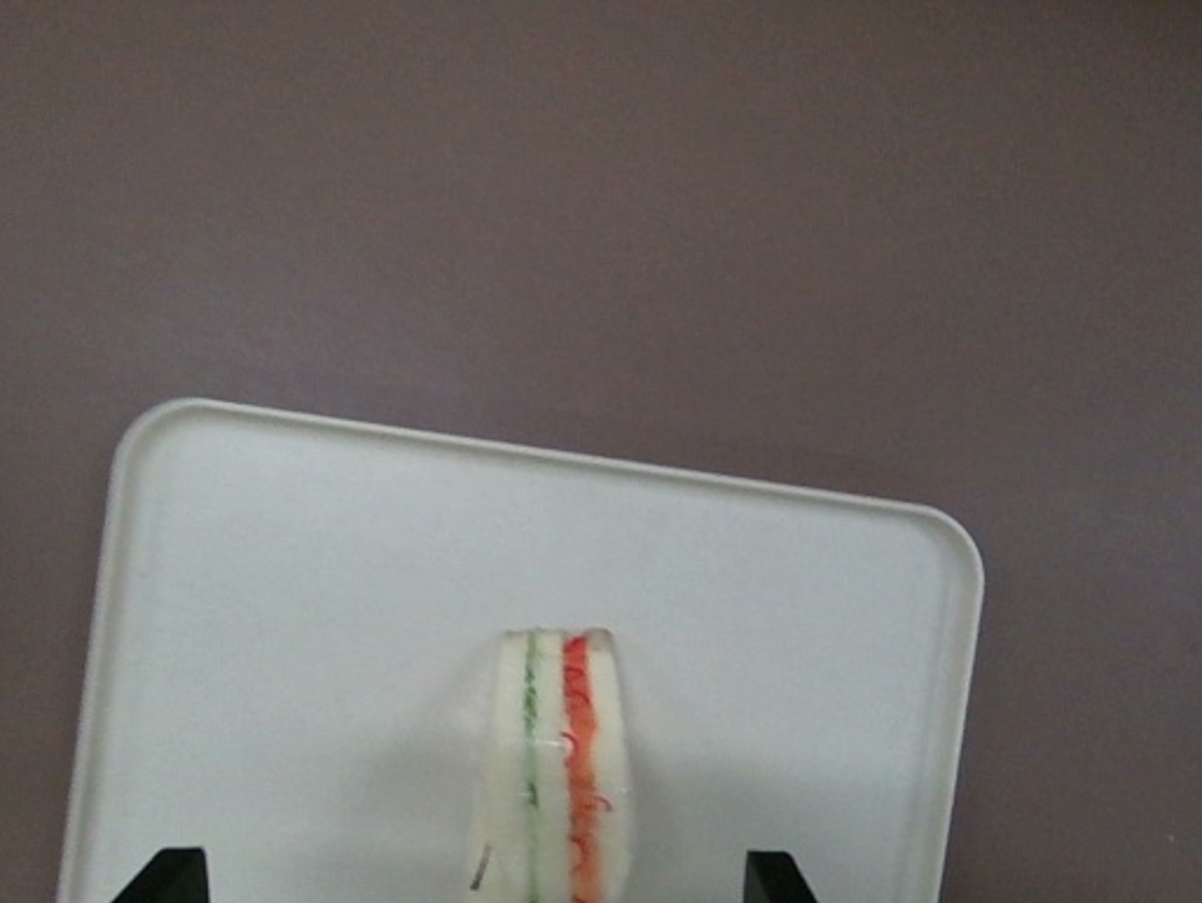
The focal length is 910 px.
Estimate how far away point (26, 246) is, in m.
0.382
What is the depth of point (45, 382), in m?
0.384
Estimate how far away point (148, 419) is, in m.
0.384
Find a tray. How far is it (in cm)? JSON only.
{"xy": [314, 578], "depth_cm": 39.2}
